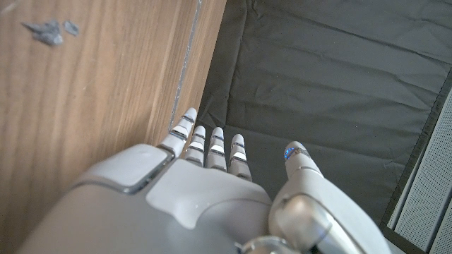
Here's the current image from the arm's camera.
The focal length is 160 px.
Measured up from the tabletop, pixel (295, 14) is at 233 mm.
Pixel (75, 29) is 0 mm above the tabletop.
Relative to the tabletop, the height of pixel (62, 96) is 0 mm.
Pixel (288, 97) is 297 mm above the tabletop.
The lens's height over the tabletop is 94 mm.
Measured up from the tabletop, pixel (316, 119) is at 423 mm.
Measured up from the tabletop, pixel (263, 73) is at 185 mm.
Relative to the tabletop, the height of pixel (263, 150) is 269 mm.
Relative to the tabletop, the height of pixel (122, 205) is 69 mm.
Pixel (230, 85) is 84 mm above the tabletop.
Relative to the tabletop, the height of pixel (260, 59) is 160 mm.
